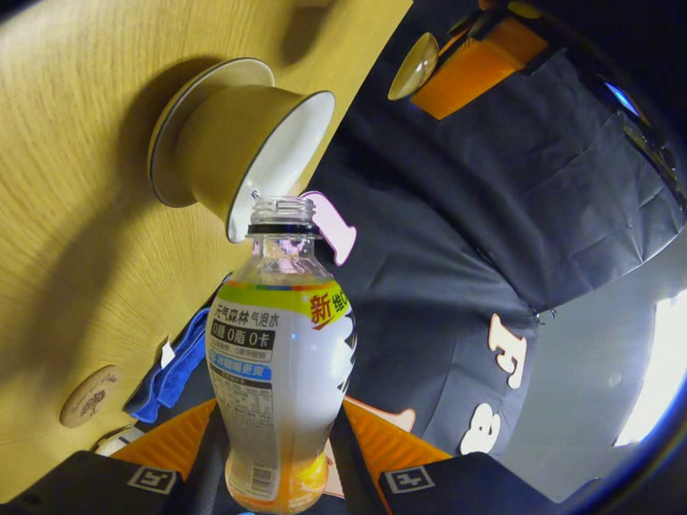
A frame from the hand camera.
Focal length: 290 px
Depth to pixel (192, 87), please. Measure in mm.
68 mm
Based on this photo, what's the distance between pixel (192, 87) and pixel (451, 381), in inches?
39.3 in
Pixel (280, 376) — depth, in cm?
8.7 cm
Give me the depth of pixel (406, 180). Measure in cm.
94.6 cm
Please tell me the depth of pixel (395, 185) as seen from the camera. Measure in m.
0.978 m
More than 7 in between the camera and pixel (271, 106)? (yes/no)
No
